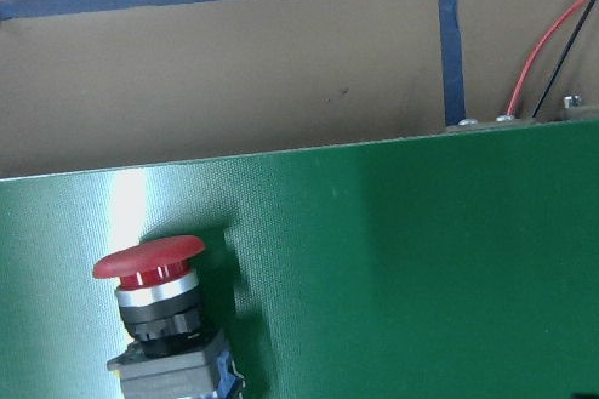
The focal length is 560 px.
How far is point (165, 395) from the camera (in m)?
0.208
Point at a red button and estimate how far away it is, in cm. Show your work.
Pixel: (150, 263)
Edges: (99, 278), (204, 248)
Span in the image = √((204 - 99)² + (278 - 248)²) = 109 px
True span ≈ 3.9 cm
Depth = focal length · true span / span in the image = 560 · 3.9 / 109 = 20.0 cm
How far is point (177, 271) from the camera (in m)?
0.213
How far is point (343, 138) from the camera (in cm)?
28.8
